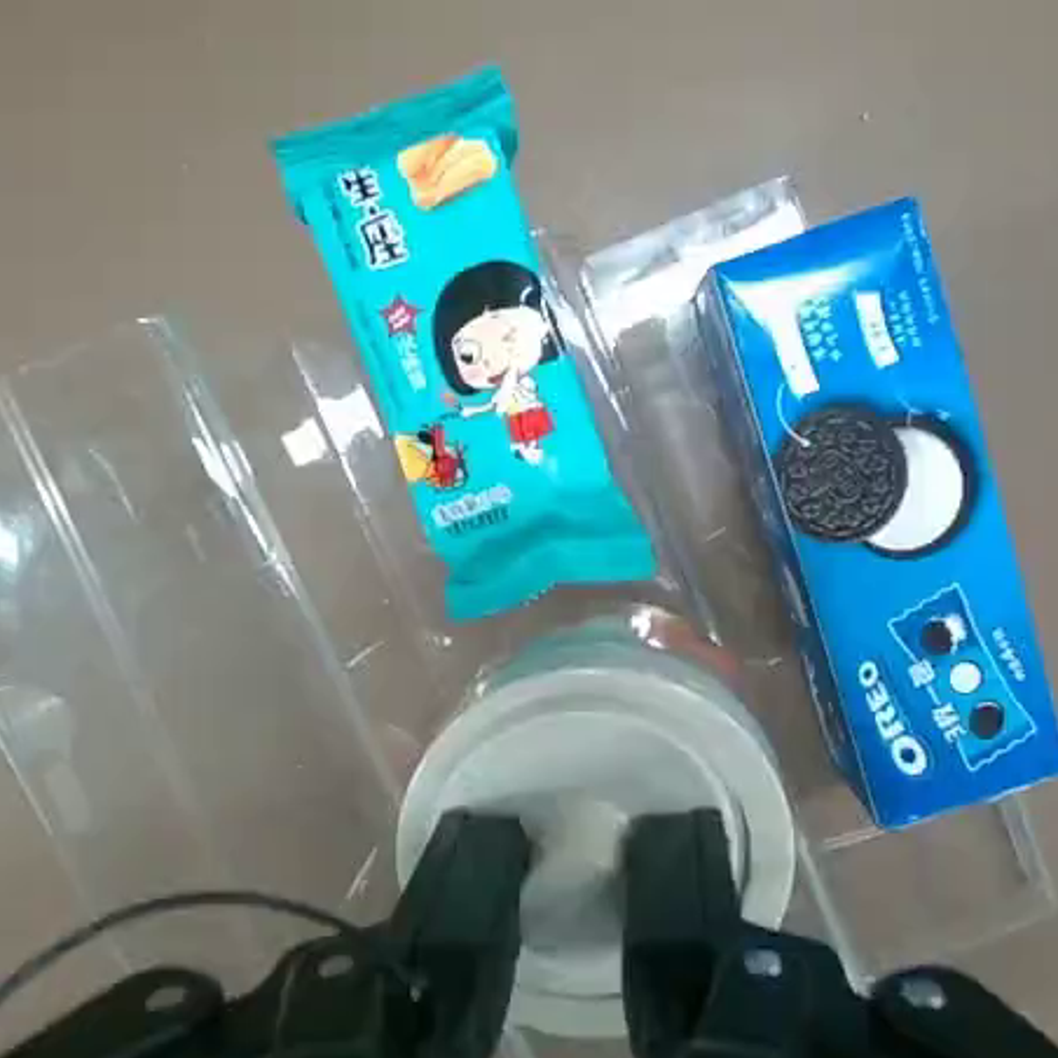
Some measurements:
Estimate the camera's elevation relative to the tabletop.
Approx. 13.4 inches

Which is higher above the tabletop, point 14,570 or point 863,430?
Point 863,430

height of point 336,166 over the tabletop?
Approx. 4.7 inches

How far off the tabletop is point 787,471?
Approx. 3.2 inches

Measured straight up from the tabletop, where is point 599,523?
Approx. 4.5 inches

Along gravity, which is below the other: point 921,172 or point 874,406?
Point 921,172

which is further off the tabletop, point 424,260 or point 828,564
Point 424,260

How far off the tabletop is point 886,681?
Approx. 3.3 inches

